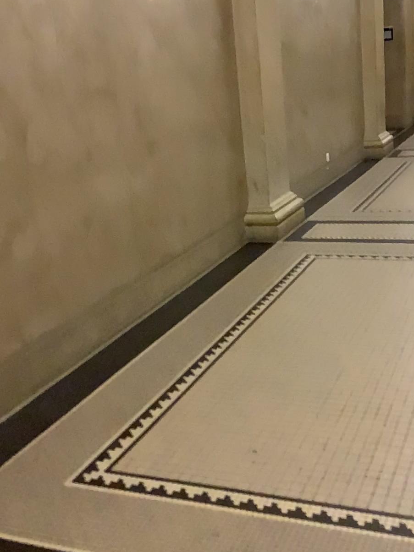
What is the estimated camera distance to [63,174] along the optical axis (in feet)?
11.4

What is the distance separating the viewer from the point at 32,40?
126 inches

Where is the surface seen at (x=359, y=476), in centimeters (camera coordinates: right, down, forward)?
(50, 66, 243)

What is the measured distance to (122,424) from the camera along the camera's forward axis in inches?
117

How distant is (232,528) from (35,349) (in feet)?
4.76

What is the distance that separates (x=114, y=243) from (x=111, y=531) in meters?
1.90

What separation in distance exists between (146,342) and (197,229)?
47.7 inches

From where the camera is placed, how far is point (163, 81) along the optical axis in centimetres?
432

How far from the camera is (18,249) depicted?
3.20 m

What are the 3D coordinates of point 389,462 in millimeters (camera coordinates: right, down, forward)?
(623, 635, 2490)

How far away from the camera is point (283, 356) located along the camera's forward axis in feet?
11.3

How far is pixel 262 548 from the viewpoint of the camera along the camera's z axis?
213cm

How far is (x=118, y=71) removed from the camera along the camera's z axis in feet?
12.6

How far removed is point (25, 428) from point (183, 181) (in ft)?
6.88

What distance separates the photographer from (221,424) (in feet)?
9.42

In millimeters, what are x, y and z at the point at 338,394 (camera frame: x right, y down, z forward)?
(544, 487, 3020)
